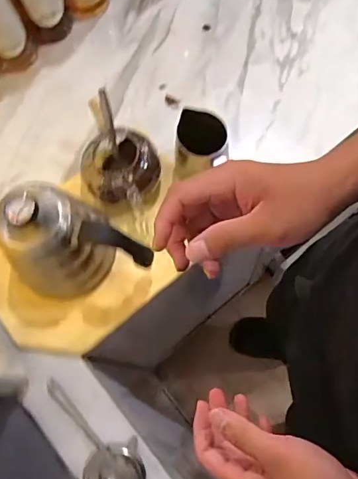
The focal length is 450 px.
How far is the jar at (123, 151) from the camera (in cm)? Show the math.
Edge pixels: (103, 88), (103, 208)
Physical span: about 15.3 cm
Span in pixels = 208 - 88 = 120 px
Distance from the camera = focal length * physical span / span in pixels = 450 * 15.3 / 120 = 57.4 cm
